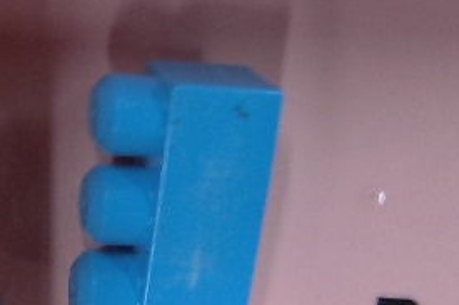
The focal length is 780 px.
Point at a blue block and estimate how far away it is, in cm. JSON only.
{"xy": [174, 215], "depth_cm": 25.2}
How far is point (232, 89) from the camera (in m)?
0.250
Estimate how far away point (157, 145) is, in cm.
25.7
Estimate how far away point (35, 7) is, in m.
0.283
